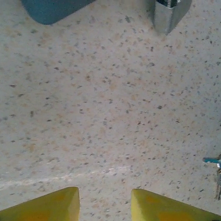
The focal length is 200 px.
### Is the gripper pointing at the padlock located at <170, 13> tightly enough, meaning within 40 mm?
no

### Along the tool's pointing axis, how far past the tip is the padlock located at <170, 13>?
8.3 cm along the approach axis.

